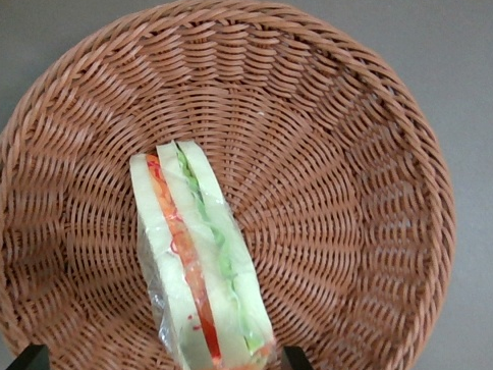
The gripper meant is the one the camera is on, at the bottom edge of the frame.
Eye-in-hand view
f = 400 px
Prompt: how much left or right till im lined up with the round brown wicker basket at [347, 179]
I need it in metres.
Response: right 0.119

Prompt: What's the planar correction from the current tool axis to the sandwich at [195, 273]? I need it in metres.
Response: right 0.011, then up 0.022

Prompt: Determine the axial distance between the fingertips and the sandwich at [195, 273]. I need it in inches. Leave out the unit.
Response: 1.6

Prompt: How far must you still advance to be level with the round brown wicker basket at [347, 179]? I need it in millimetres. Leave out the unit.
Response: 127

